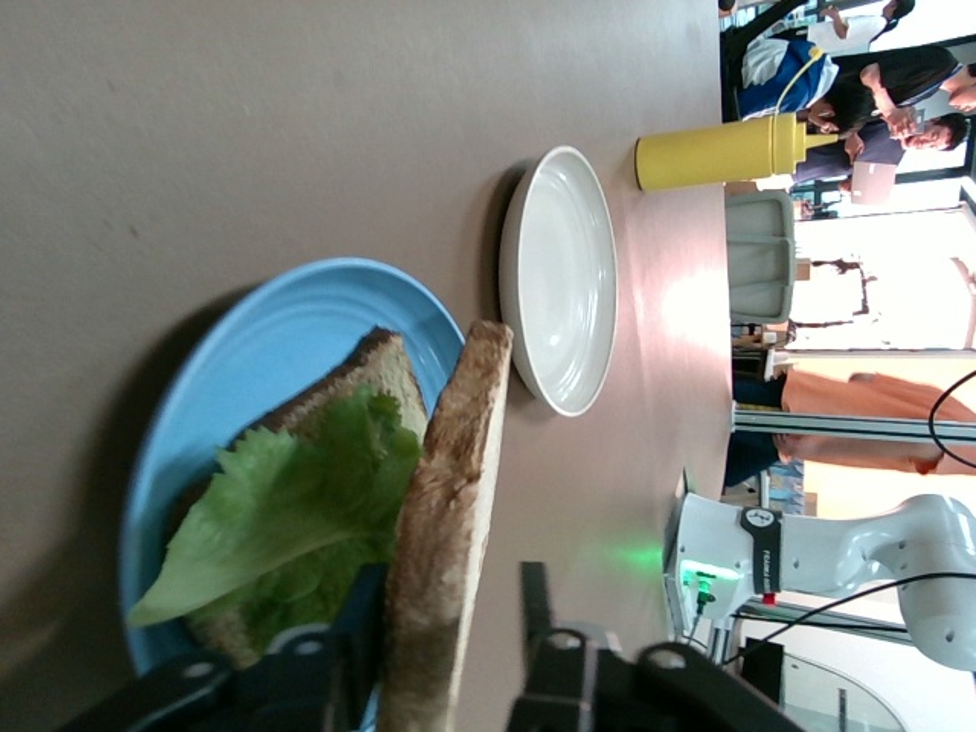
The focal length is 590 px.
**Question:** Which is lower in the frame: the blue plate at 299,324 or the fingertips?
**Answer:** the fingertips

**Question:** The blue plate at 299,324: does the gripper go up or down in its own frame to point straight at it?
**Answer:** up

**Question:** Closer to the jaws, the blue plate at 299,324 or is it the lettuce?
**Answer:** lettuce

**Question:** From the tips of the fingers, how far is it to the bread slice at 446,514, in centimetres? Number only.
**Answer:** 3.8

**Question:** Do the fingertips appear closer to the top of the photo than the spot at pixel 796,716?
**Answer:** yes

